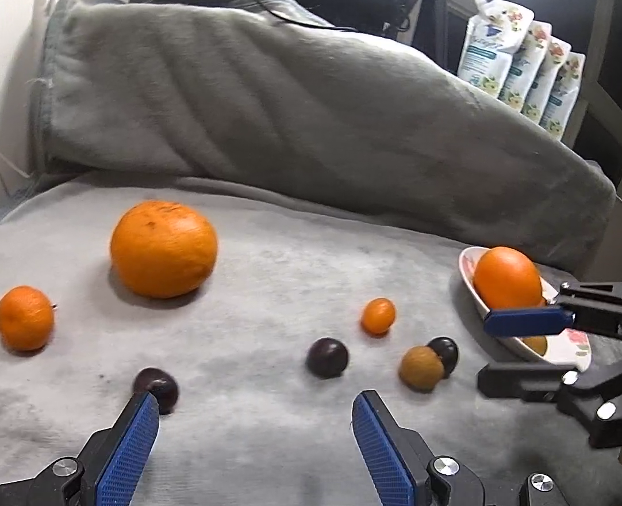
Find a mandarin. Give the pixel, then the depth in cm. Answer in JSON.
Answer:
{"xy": [24, 318], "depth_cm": 14.1}

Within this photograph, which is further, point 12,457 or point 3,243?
point 3,243

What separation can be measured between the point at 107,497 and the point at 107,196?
0.305 metres

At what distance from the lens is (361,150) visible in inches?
13.89

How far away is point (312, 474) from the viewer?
0.477ft

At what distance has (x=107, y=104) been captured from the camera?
279 mm

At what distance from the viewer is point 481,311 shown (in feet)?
0.921

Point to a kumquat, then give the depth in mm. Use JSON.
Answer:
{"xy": [377, 315], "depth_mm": 242}

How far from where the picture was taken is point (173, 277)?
0.655 ft

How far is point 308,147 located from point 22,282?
280 millimetres

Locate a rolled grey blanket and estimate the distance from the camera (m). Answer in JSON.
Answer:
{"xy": [292, 109], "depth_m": 0.320}

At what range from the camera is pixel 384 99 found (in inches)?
12.77

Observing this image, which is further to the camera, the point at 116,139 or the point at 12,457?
the point at 116,139

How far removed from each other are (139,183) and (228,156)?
0.096 meters

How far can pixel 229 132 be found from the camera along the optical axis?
328 millimetres

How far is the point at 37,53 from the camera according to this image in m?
0.244

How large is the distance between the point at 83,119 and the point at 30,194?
0.092 metres

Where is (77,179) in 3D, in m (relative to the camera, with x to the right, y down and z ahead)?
(-0.230, -0.083, 0.296)

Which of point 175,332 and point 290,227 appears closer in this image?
point 175,332

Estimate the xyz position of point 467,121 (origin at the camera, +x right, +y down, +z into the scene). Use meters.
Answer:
(0.177, -0.149, 0.349)

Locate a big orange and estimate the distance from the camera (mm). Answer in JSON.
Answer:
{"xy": [162, 248], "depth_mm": 193}

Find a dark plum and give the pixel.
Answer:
(157, 387)
